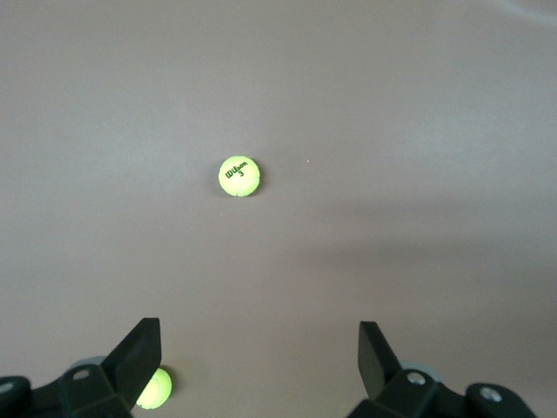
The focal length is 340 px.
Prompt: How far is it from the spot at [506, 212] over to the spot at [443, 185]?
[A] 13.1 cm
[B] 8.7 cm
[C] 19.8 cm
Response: A

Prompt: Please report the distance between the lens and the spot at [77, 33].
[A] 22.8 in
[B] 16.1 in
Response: A

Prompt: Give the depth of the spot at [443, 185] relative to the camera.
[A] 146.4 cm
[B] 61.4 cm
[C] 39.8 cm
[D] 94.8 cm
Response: B

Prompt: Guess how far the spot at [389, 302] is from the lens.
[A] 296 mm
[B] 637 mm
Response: B

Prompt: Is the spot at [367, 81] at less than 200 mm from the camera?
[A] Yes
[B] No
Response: B

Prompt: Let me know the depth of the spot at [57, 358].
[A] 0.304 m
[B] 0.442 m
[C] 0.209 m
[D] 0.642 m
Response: D

